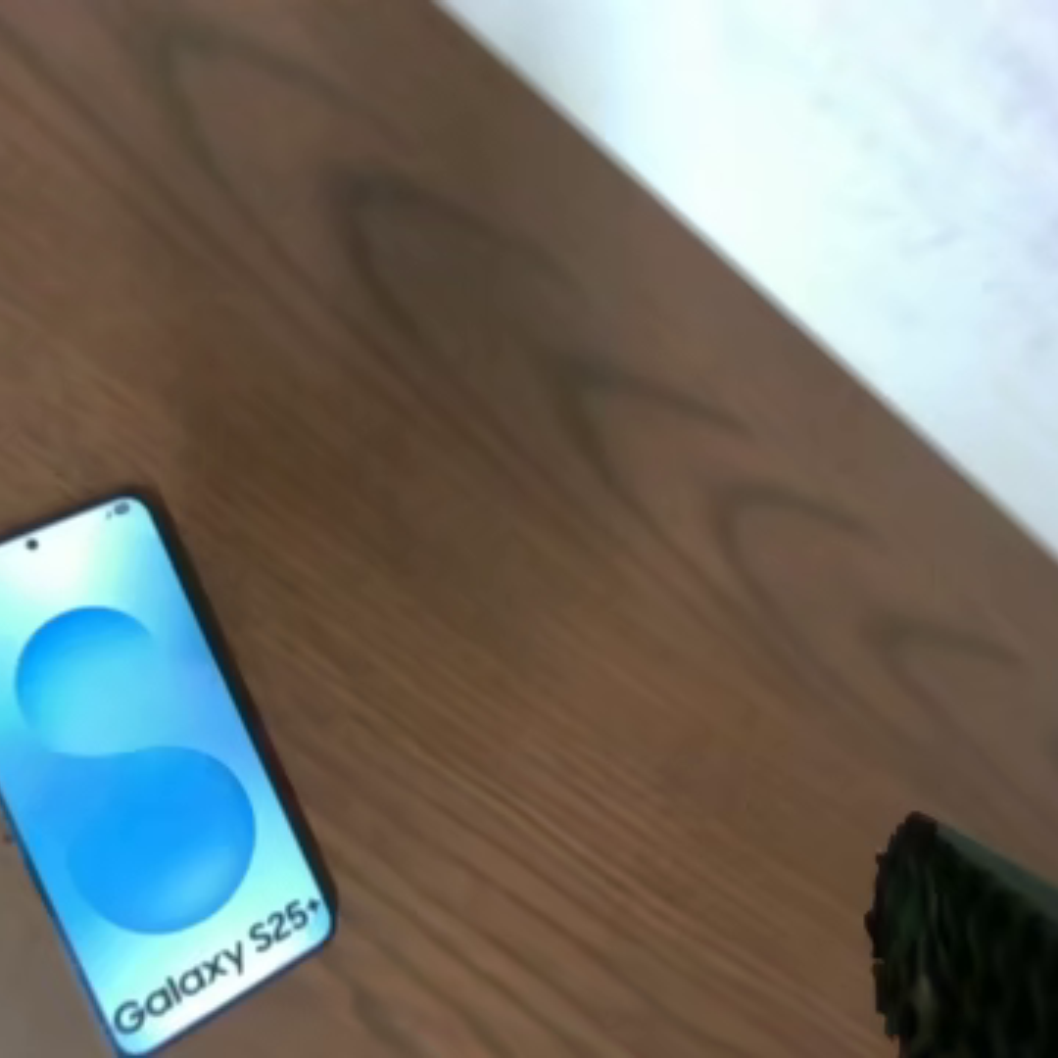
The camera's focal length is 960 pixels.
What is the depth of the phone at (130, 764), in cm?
29.5
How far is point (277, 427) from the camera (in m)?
0.332
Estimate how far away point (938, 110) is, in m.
0.327
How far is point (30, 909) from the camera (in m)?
0.279
